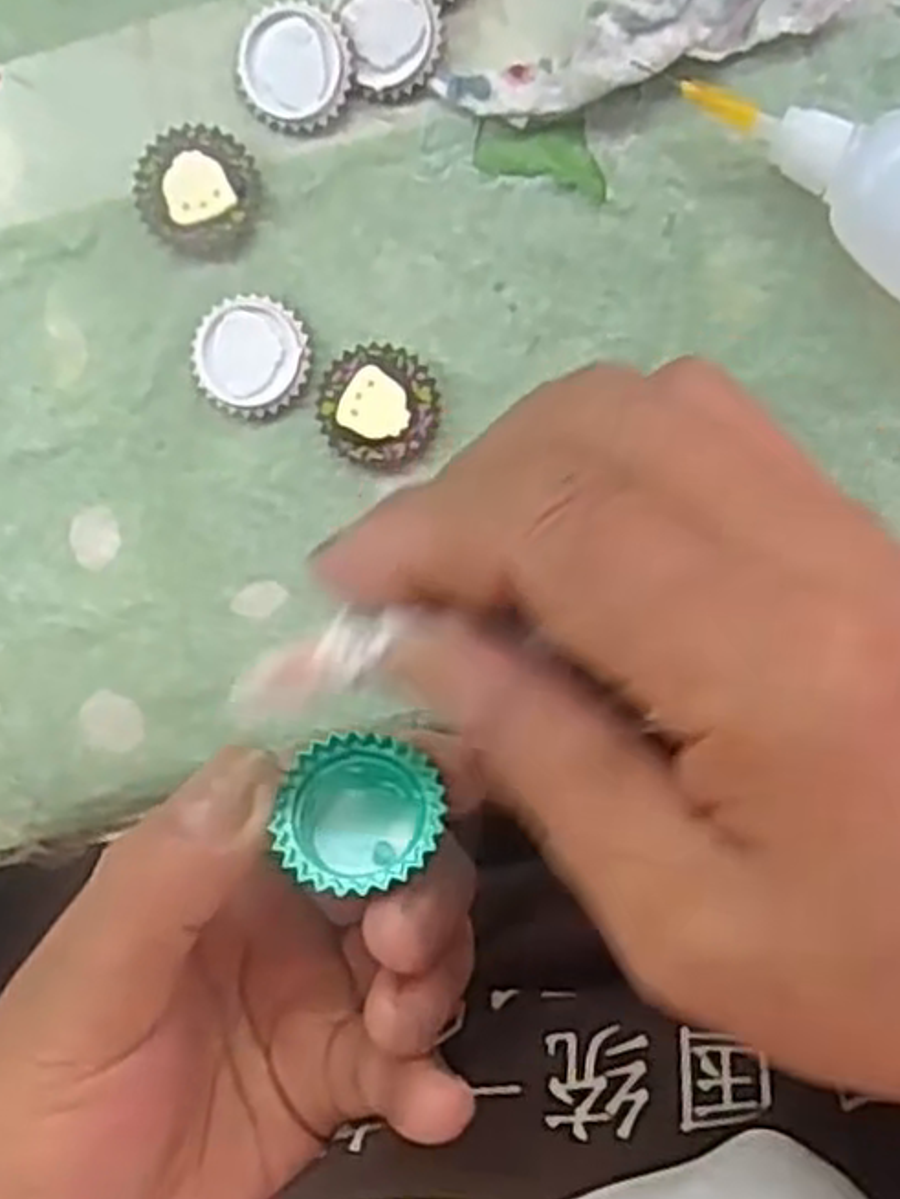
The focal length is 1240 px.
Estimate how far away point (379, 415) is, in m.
0.29
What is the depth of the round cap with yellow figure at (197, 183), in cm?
28.9
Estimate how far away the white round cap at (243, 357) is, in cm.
29.1
